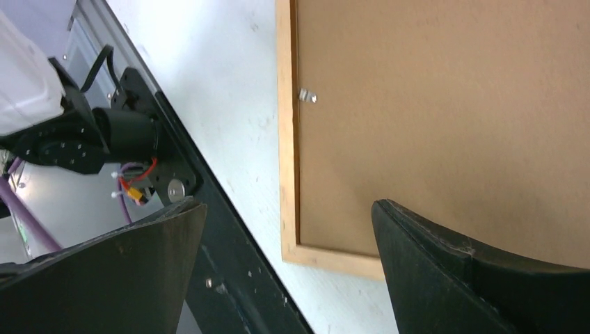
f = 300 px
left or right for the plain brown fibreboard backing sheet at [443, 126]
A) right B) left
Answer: A
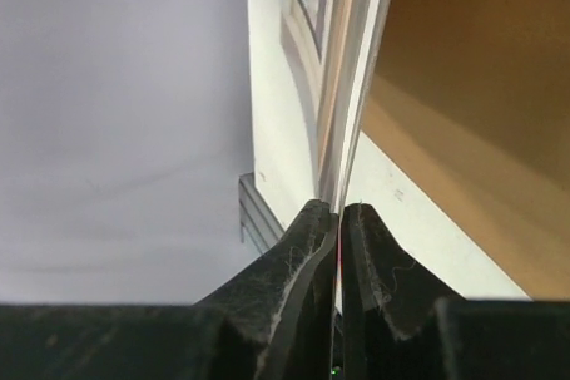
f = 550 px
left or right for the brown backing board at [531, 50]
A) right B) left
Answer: A
